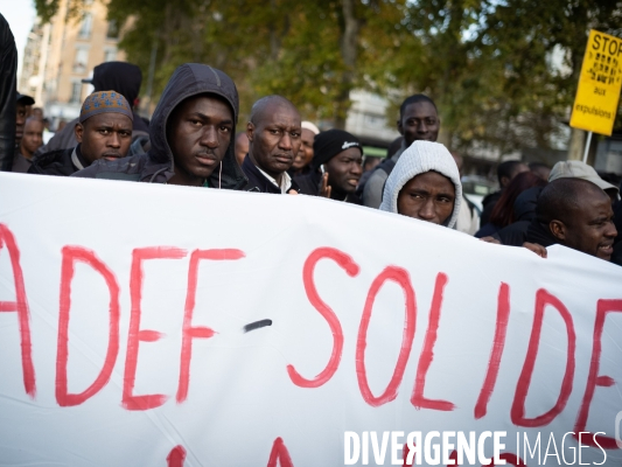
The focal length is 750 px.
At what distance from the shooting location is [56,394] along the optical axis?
7.36 feet

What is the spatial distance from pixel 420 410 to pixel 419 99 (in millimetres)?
3590

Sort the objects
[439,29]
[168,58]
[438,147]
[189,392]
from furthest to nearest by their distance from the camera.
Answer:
[168,58]
[439,29]
[438,147]
[189,392]

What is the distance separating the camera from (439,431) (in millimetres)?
2473

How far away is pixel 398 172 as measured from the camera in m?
3.37

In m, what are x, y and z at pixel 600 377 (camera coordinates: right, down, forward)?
(1.01, 0.50, 2.66)

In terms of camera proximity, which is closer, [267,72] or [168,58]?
[267,72]

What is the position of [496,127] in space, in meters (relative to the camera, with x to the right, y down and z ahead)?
(9.01, -5.13, 36.79)

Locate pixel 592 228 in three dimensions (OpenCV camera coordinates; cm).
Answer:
(123, -2, 331)

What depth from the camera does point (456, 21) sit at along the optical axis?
15258mm

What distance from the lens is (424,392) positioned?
8.15 feet

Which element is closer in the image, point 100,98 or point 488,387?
point 488,387

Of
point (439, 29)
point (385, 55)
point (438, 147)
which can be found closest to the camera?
point (438, 147)

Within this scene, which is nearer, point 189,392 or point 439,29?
point 189,392

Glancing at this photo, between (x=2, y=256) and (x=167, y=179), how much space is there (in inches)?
28.9

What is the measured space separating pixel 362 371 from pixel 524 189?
10.4 feet

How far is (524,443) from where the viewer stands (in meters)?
2.55

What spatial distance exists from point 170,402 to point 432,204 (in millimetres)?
1492

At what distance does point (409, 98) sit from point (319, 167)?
3.04 ft

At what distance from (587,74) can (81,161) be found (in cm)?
509

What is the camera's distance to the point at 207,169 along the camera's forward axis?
9.42 feet

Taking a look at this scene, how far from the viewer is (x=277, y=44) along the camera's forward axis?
2705cm

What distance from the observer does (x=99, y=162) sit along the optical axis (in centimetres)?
293
